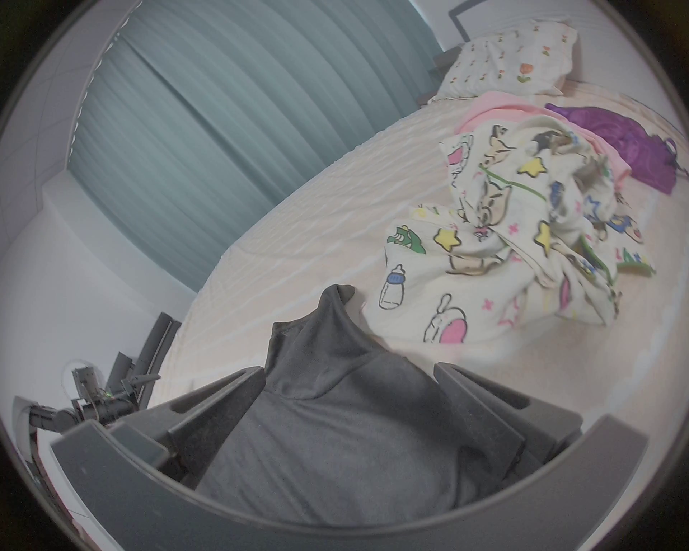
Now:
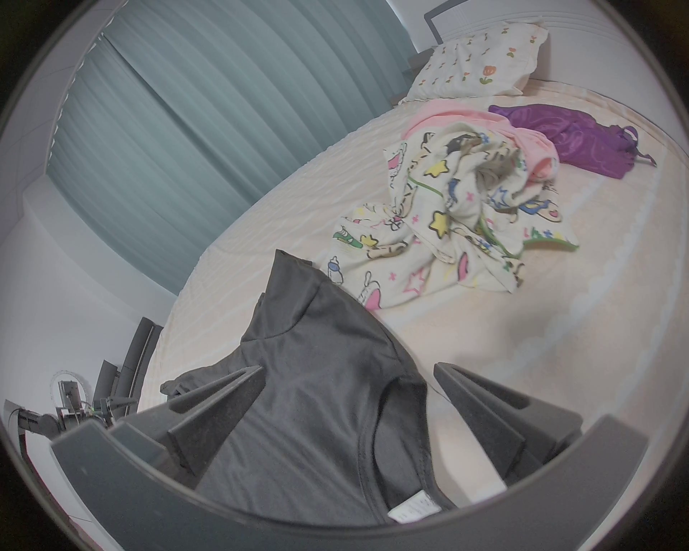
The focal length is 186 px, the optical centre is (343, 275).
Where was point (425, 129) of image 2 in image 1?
[490, 122]
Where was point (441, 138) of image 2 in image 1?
[519, 132]
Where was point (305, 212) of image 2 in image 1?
[339, 213]
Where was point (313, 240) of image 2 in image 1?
[352, 245]
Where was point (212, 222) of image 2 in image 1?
[235, 221]
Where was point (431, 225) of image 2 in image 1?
[536, 238]
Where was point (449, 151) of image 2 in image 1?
[540, 147]
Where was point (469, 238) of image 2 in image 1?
[572, 257]
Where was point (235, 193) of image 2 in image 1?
[258, 191]
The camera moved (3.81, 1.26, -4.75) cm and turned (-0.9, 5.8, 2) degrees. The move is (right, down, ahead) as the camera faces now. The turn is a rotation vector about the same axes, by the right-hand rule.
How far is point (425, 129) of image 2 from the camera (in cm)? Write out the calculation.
Match in image 1: (490, 122)
Lens distortion: too large to triangulate
Estimated depth ≈ 19.0 cm
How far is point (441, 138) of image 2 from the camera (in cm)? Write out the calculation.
Match in image 1: (519, 132)
Lens distortion: too large to triangulate
Estimated depth ≈ 15.3 cm
